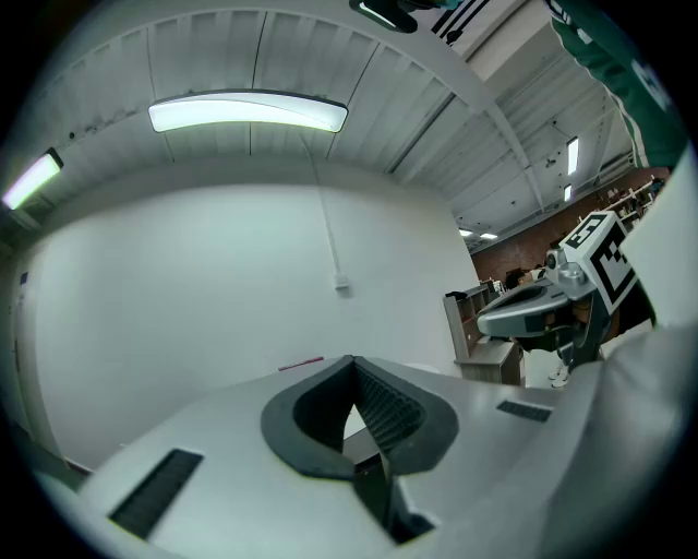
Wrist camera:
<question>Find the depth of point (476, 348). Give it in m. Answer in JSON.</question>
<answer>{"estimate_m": 1.292}</answer>
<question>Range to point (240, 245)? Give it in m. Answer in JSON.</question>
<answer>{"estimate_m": 0.850}</answer>
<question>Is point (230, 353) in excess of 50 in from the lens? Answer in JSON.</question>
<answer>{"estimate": false}</answer>
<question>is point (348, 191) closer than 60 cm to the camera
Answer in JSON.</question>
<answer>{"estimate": false}</answer>
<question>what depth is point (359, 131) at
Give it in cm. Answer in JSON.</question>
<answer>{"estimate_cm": 111.6}</answer>
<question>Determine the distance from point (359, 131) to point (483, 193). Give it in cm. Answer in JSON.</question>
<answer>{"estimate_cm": 246.3}</answer>
